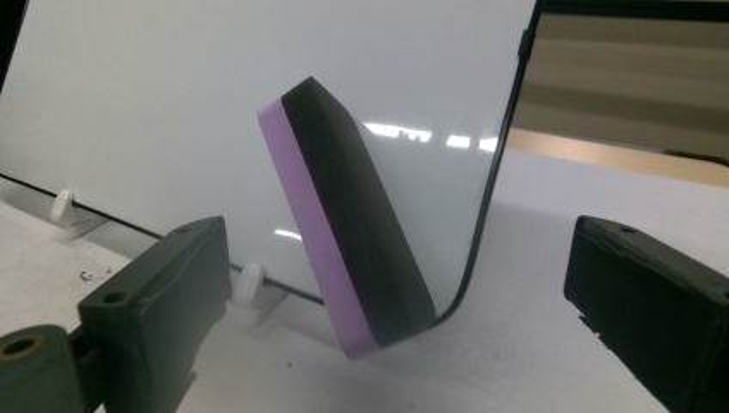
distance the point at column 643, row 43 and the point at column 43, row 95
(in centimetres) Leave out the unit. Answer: 135.9
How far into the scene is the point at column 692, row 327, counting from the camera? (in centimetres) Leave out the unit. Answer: 6.4
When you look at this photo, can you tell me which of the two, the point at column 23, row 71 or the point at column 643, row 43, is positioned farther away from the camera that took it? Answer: point at column 643, row 43
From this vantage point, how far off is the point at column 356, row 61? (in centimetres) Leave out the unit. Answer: 19.3
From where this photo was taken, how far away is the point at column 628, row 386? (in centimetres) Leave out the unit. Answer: 17.5
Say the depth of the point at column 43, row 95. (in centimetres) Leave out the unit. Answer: 28.6
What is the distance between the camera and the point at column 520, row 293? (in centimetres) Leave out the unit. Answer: 22.2
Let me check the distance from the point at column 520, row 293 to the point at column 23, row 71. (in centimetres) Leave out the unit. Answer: 40.9
